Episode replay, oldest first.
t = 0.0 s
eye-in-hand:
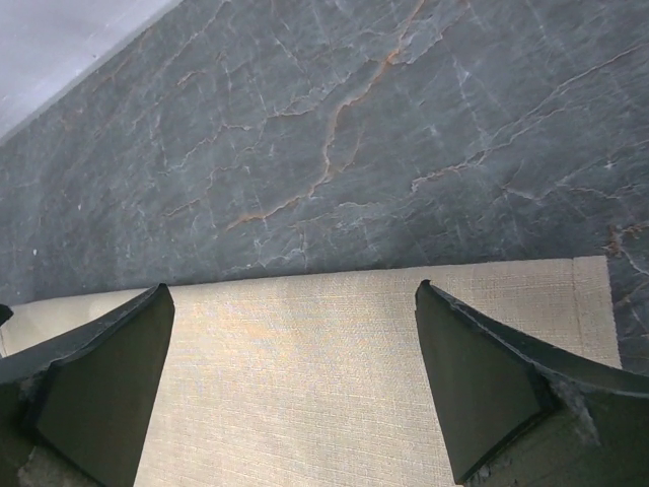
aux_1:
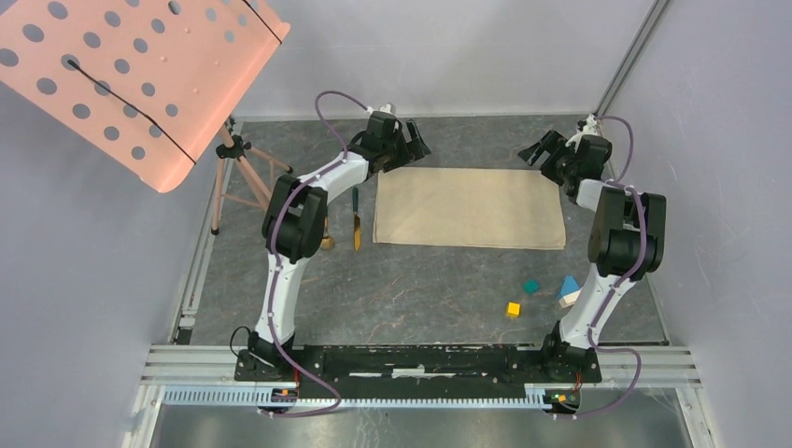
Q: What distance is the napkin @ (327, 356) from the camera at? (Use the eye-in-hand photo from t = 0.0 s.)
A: 225 mm
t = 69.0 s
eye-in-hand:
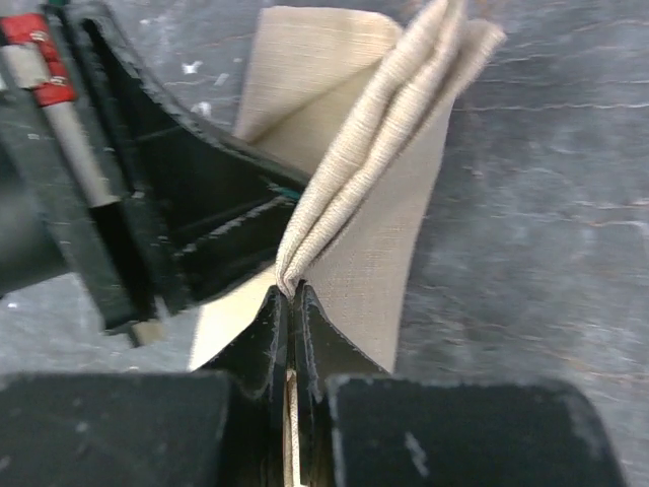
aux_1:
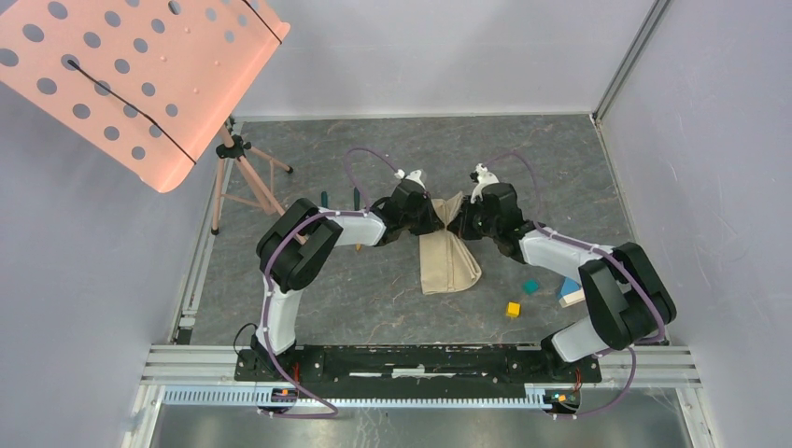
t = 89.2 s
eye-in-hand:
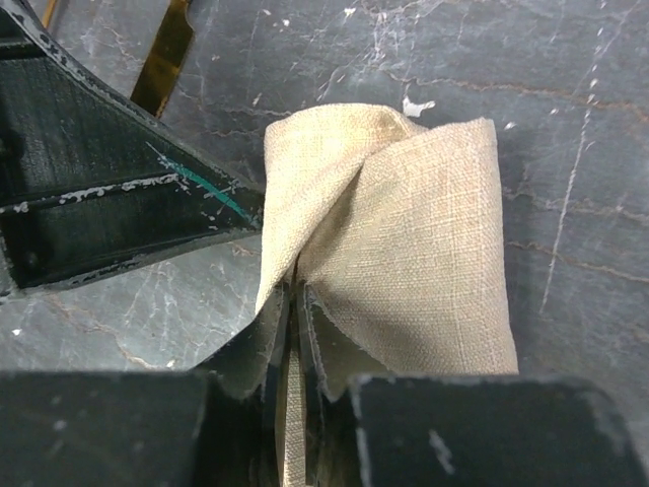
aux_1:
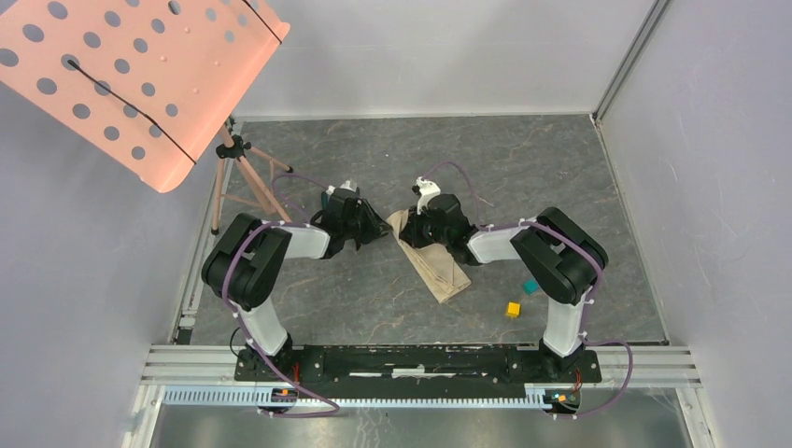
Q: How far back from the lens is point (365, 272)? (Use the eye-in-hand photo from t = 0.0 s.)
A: 216 mm
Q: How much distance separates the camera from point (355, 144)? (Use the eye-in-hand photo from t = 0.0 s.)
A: 226 mm
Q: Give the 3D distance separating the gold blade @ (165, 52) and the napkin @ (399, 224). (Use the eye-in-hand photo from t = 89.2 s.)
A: 134 mm
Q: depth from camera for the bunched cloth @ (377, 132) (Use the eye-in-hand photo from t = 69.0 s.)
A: 146 mm
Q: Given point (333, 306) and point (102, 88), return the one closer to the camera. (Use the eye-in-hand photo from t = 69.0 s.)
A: point (102, 88)
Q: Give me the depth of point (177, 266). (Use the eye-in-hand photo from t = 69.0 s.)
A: 143 mm
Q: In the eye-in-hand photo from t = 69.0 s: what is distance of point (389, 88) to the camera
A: 142 mm
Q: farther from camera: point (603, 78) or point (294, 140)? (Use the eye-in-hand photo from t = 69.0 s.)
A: point (294, 140)
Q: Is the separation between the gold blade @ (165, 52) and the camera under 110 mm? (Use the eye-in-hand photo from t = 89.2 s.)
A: no
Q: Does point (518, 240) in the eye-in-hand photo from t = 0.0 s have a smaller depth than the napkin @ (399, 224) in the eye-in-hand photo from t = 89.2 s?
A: no
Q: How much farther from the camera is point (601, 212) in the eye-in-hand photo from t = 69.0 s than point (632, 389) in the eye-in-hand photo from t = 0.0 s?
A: 96 mm
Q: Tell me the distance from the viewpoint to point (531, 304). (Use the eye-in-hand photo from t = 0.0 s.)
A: 175 mm
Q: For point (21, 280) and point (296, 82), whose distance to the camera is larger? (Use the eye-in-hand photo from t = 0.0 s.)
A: point (21, 280)
